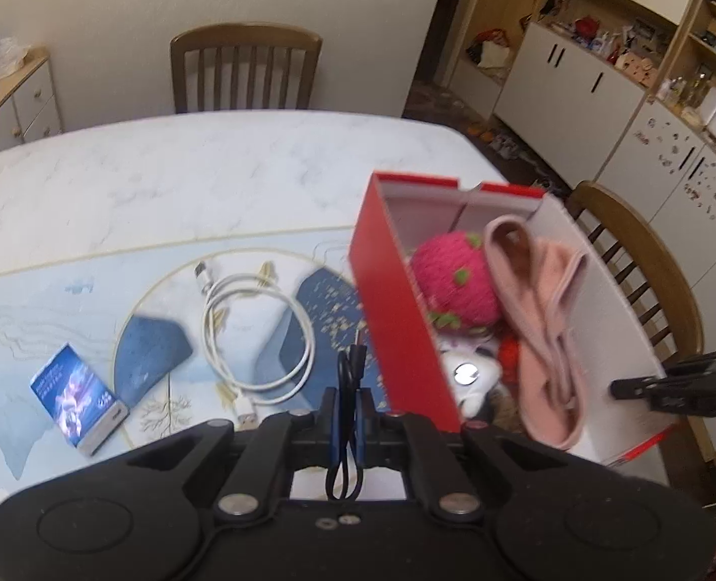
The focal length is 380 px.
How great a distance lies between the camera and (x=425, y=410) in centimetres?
21.7

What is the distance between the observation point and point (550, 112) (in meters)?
1.885

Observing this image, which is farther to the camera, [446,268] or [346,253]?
[346,253]

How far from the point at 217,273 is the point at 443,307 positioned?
0.674 feet

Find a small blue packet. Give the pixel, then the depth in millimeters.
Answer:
[77, 399], 205 millimeters

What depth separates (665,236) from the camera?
4.466 feet

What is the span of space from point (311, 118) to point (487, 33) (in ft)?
8.900

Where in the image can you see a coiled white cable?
(258, 338)

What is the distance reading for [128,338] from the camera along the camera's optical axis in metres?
0.273

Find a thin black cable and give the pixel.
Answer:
(346,368)

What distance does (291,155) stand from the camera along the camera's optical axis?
0.476m

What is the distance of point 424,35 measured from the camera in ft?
3.558

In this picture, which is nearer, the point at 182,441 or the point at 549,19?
the point at 182,441

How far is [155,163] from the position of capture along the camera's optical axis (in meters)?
0.419

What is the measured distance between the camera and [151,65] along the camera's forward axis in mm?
863

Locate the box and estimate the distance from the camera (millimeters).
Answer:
(399, 313), 252 millimeters

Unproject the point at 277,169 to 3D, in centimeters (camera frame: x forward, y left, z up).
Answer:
(45.3, 10.1, 15.5)

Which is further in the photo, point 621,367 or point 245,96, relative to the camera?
point 245,96

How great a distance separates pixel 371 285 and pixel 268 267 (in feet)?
0.347

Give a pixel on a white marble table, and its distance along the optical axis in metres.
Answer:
(157, 177), 0.403 metres

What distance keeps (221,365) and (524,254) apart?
274 mm

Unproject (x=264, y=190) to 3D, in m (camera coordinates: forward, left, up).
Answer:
(0.421, 0.109, 0.118)
